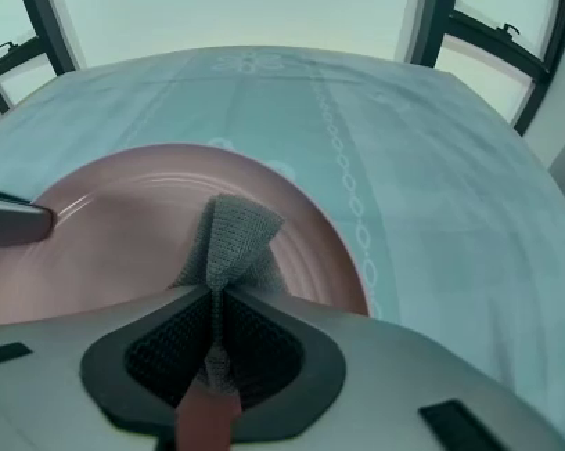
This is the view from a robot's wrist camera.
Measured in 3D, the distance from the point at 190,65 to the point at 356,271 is 0.48 metres.
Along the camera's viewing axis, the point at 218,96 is 0.26 metres out.
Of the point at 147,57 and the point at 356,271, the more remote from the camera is the point at 147,57.
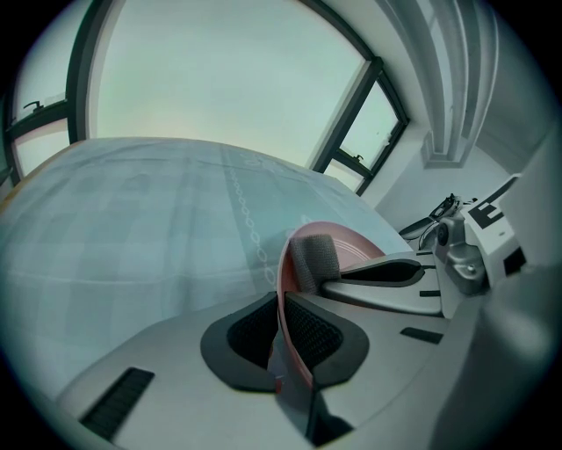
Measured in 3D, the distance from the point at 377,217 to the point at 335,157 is 0.77 metres.
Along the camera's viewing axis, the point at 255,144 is 0.80 metres out.
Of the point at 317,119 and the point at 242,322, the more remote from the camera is the point at 317,119.
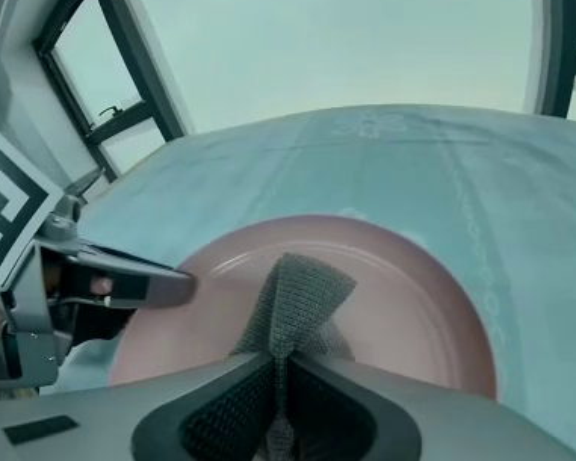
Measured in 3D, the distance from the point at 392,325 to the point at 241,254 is 0.15 metres.
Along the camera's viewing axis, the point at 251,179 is 0.37 metres out.
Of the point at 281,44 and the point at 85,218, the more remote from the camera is the point at 281,44.
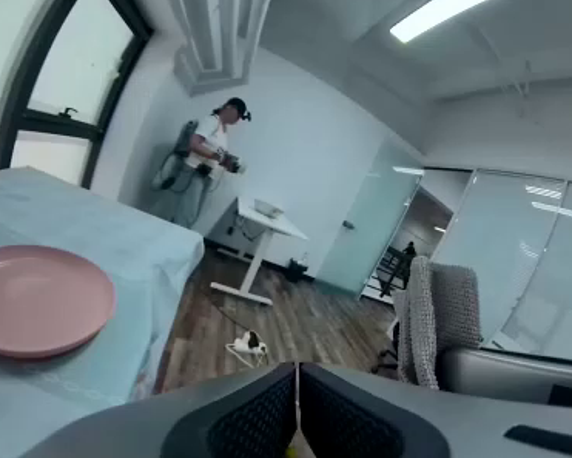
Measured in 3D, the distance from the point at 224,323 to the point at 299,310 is 0.92 metres.
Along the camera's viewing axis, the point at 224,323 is 1.58 metres out.
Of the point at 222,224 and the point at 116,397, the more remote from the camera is the point at 222,224.
